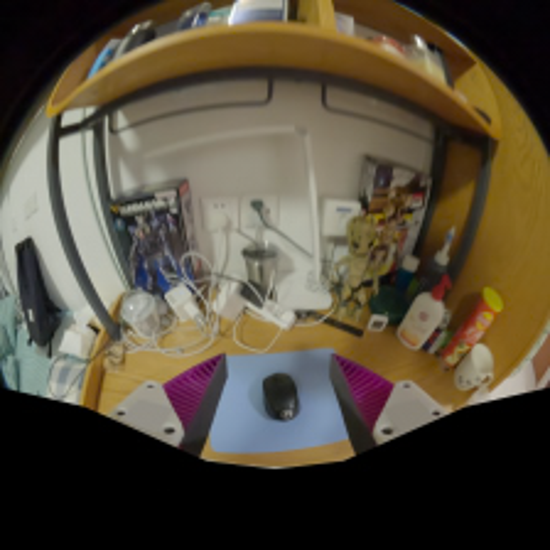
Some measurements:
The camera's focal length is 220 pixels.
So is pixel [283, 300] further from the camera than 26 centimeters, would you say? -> yes
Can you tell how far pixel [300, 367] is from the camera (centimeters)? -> 40.9 centimeters
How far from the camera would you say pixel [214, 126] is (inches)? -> 14.5 inches
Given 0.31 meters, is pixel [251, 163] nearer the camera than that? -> no
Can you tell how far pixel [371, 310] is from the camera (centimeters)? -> 52.0 centimeters
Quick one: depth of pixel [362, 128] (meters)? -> 0.393 meters
